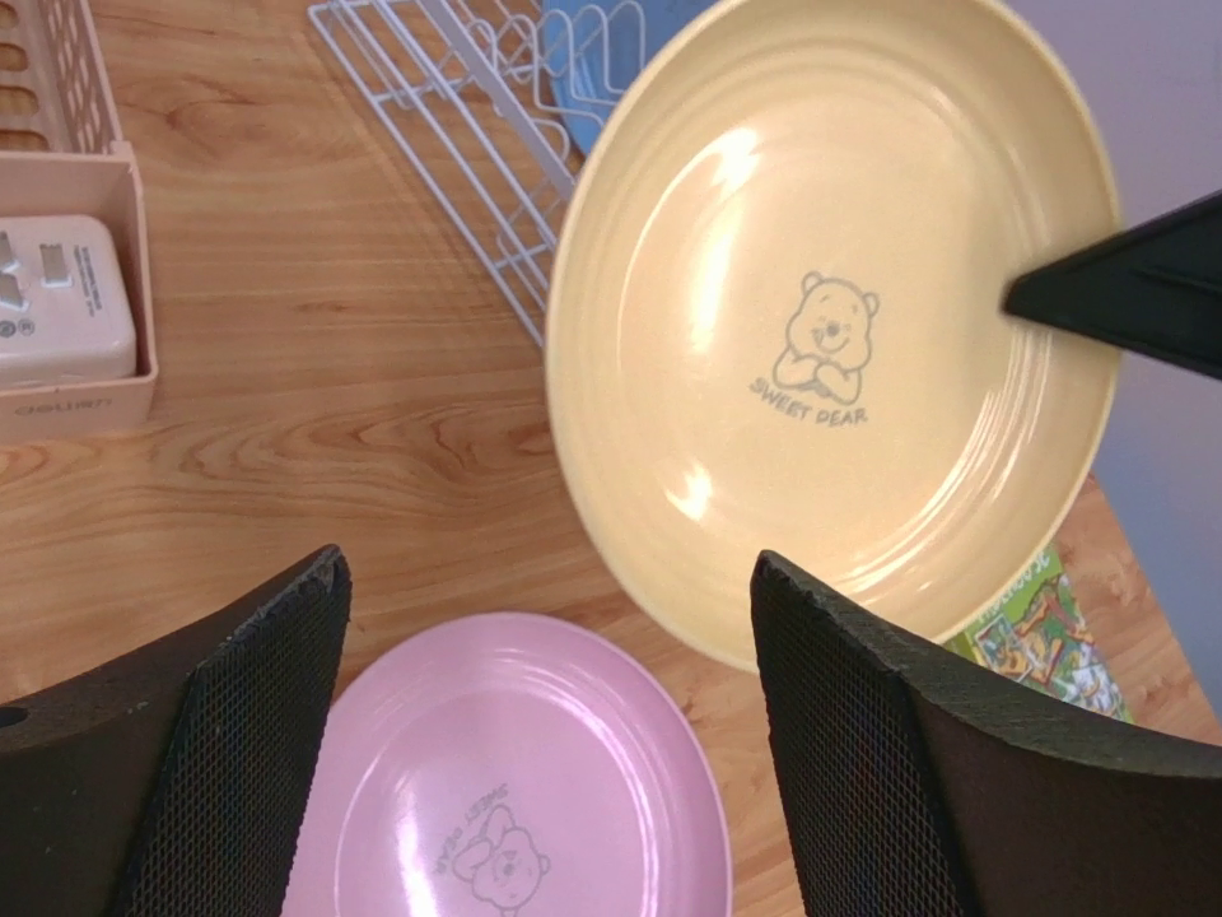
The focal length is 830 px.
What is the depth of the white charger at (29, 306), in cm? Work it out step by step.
Real size ≈ 5.8 cm
Endpoints: (22, 217), (36, 386)
Size in pixels = √((36 - 22)² + (386 - 217)²) = 170 px
Depth = focal length · real size / size in pixels = 830 · 5.8 / 170 = 28.3 cm
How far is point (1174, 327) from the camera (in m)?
0.25
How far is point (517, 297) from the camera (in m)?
0.46
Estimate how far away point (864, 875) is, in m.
0.10
